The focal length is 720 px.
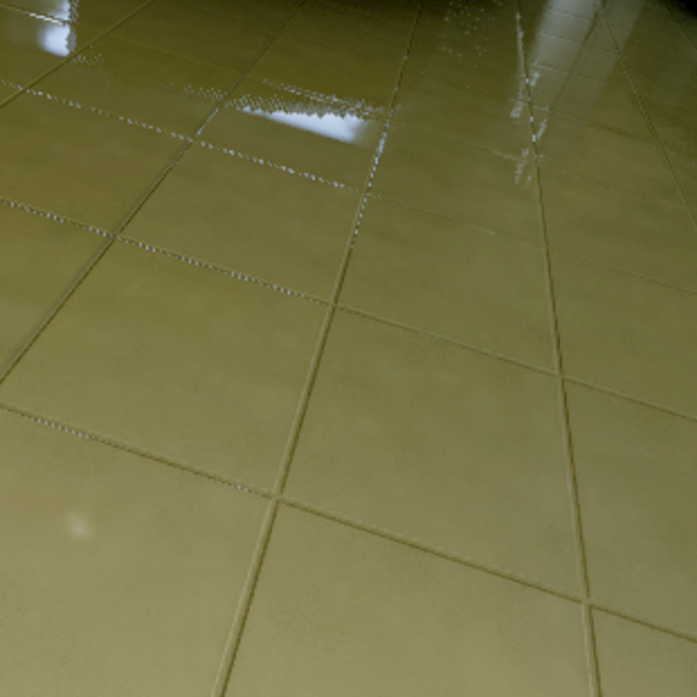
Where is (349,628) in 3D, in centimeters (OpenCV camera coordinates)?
(0, 38, 107)

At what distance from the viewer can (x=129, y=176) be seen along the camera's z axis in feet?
5.56

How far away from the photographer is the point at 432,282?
1705 mm

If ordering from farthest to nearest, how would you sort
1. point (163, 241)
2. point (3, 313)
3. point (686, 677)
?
point (163, 241) → point (3, 313) → point (686, 677)

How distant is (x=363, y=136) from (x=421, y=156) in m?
0.19

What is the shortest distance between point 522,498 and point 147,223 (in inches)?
37.8

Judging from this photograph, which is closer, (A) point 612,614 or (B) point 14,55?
(A) point 612,614

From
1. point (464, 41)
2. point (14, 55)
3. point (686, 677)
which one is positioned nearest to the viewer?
point (686, 677)

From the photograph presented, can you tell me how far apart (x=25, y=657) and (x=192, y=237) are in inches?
36.1

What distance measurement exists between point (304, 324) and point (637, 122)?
78.6 inches

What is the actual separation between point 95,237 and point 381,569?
2.93 ft

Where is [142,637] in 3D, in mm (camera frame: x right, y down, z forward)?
(-271, 364, 984)

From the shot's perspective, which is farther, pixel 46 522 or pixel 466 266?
pixel 466 266

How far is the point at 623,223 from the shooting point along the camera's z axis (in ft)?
7.09

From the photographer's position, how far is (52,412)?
1.17 meters

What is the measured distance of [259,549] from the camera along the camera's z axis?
111 centimetres

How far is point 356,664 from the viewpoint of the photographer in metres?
1.04

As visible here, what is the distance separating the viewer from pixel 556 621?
1174mm

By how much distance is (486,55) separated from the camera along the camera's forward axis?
9.82ft

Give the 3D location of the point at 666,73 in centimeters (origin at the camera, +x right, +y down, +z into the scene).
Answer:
(152, -134, 341)

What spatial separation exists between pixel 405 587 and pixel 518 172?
149 centimetres

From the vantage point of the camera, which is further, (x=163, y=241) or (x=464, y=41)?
(x=464, y=41)

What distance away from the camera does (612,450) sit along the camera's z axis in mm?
1466
